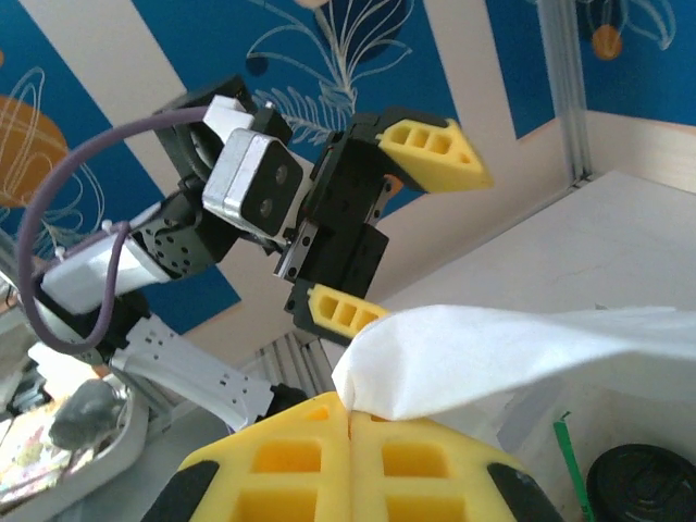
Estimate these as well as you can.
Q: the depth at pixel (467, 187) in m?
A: About 0.236 meters.
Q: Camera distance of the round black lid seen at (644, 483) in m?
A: Depth: 0.345 meters.
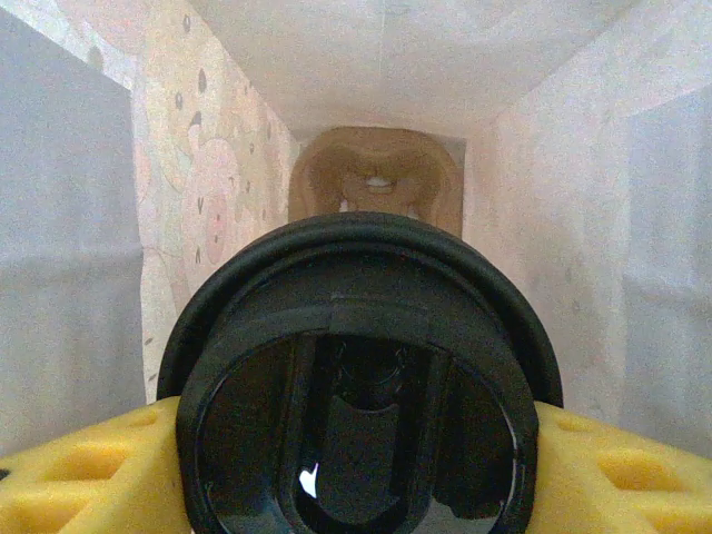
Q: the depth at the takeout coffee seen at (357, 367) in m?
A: About 0.075 meters.
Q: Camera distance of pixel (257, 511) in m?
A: Depth: 0.078 meters.
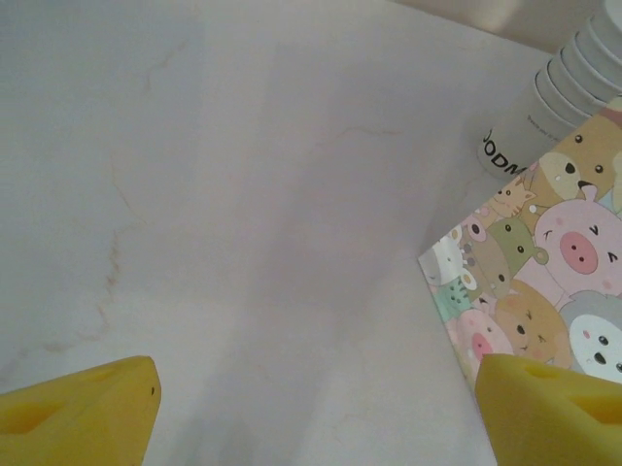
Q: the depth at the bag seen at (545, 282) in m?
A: About 0.255 meters.
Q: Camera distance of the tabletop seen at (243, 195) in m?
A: Depth: 0.364 meters.
